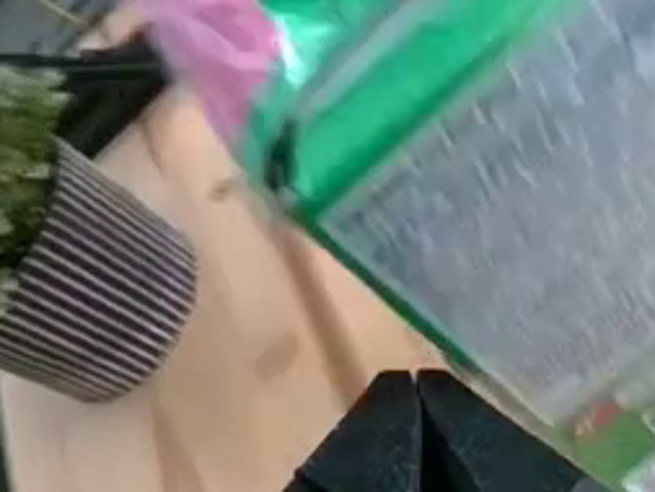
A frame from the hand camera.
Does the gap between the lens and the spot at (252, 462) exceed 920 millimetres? no
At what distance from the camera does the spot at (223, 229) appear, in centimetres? 26.9 centimetres
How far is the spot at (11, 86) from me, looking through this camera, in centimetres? 45.0 centimetres
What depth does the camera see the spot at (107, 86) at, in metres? 0.671 metres
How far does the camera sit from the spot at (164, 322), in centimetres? 51.3 centimetres
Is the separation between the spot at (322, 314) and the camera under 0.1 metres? no
